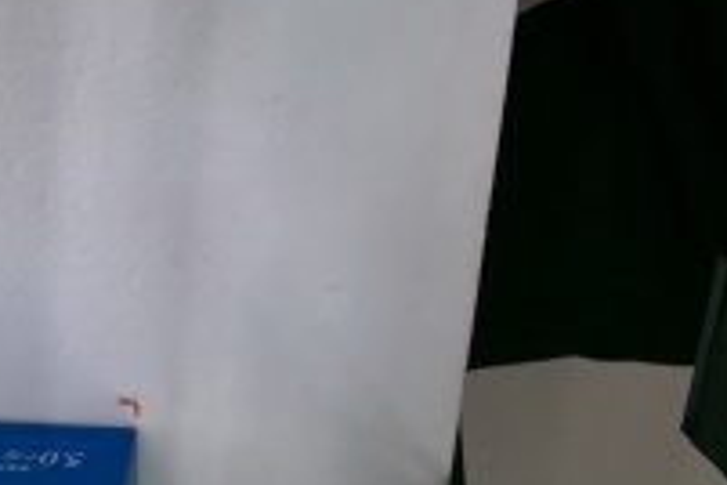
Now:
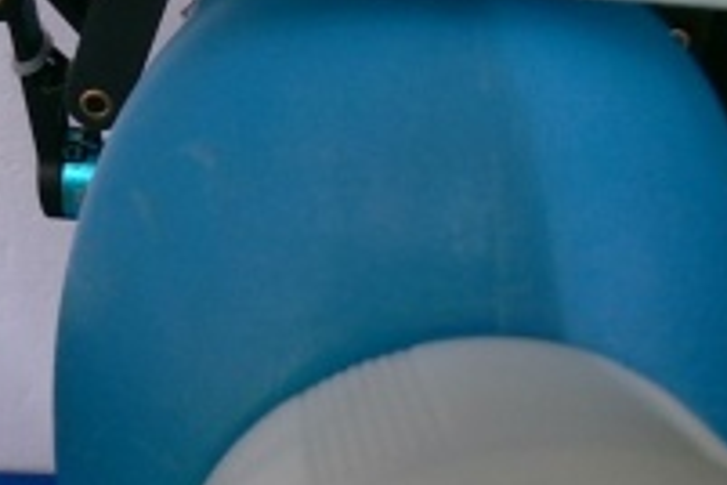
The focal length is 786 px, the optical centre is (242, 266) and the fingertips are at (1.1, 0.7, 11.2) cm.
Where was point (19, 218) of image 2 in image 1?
[58, 173]
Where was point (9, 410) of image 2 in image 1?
[42, 364]
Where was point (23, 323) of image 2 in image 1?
[60, 276]
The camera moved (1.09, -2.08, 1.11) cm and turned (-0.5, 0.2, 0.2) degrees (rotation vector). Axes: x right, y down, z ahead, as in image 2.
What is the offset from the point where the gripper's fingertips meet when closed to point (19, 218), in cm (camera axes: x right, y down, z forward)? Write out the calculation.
In image 1: (58, 173)
Lens distortion: small
With the camera's turn undone = (58, 173) rotated by (0.5, -0.2, -0.2) degrees = (55, 167)
Shift in y = 167 - 218 = -51 px
Pixels from centre = 167 - 266 = -99 px
Depth = (focal length · move down - pixels from centre · move ahead) / shift = (786 · (-2.08) - (-99) · 1.11) / (-51) = (-1634.88 - (-109.89)) / (-51) = -1524.99 / (-51) = 29.9 cm
Right of the camera = (x - centre x) · depth / focal length = (19 - 242) · 29.9 / 786 = -8.5 cm
Down from the camera = (y - centre y) · depth / focal length = (218 - 266) · 29.9 / 786 = -1.8 cm
From the fingertips = (right, down, depth) - fingertips = (-8.5, -1.8, 29.9) - (1.1, 0.7, 11.2) = (-9.6, -2.5, 18.7) cm
Between the fingers? no
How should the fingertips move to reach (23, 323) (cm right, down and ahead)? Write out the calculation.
In image 1: (60, 276)
Lens distortion: small
With the camera's turn undone = (60, 276) rotated by (0.5, -0.2, -0.2) degrees = (57, 270)
Shift in y = 270 - 323 = -53 px
Pixels from centre = 270 - 266 = 4 px
Depth = (focal length · move down - pixels from centre · move ahead) / shift = (786 · (-2.08) - 4 · 1.11) / (-53) = (-1634.88 - 4.44) / (-53) = -1639.32 / (-53) = 30.9 cm
Right of the camera = (x - centre x) · depth / focal length = (23 - 242) · 30.9 / 786 = -8.6 cm
Down from the camera = (y - centre y) · depth / focal length = (323 - 266) · 30.9 / 786 = 2.2 cm
From the fingertips = (right, down, depth) - fingertips = (-8.6, 2.2, 30.9) - (1.1, 0.7, 11.2) = (-9.7, 1.5, 19.7) cm
Between the fingers? no
